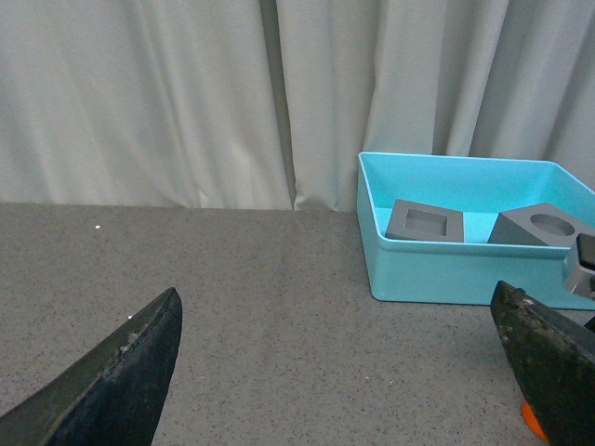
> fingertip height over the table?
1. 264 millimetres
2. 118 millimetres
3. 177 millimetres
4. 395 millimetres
1.
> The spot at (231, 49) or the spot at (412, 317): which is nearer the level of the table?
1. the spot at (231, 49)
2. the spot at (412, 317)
2.
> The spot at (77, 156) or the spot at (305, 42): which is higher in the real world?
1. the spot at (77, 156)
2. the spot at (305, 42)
2.
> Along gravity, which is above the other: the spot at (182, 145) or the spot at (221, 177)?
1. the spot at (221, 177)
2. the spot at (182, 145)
2.
